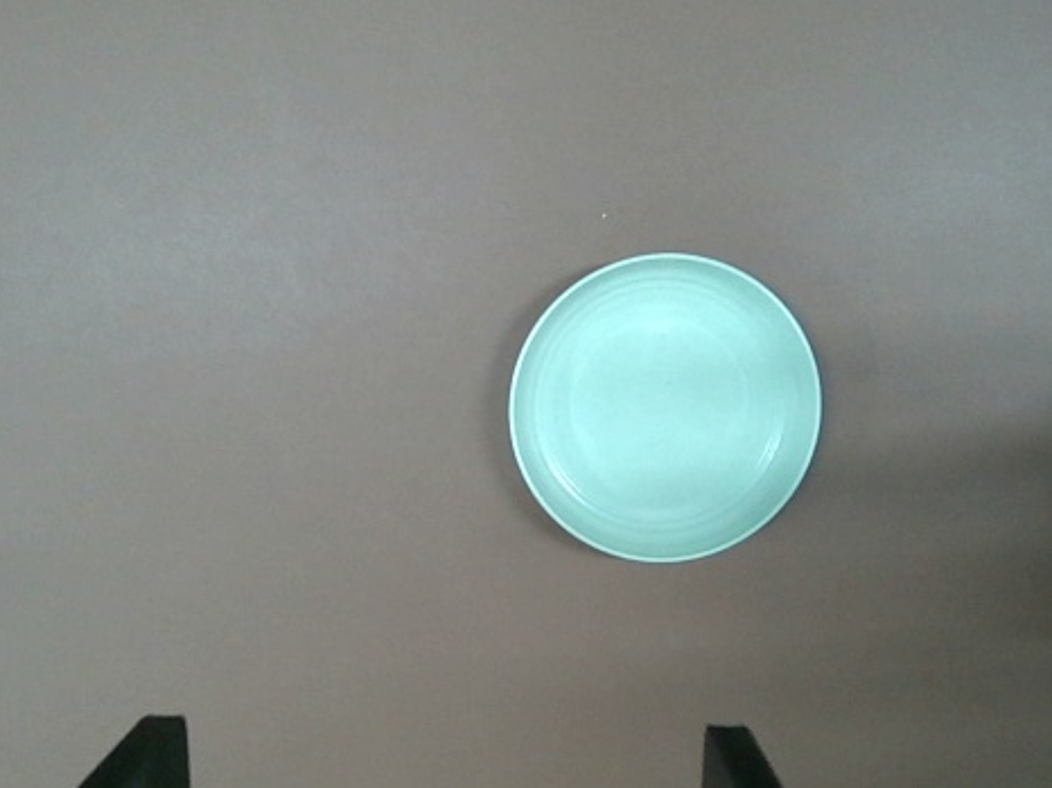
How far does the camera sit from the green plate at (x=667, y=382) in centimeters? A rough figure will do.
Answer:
54 centimetres.
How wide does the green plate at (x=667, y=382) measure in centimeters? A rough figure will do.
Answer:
18 centimetres.
